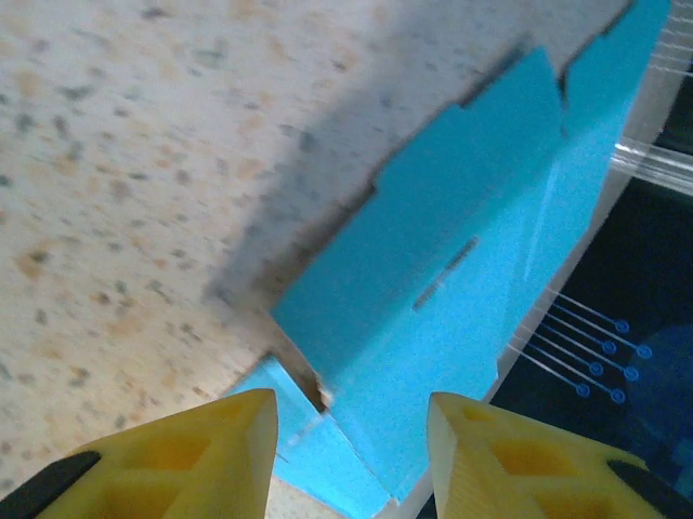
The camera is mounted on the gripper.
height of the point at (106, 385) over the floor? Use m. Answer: Its height is 0.000 m.
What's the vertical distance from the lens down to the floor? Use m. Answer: It's 0.062 m up.
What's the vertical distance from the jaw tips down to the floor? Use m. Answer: The drop is 0.030 m.
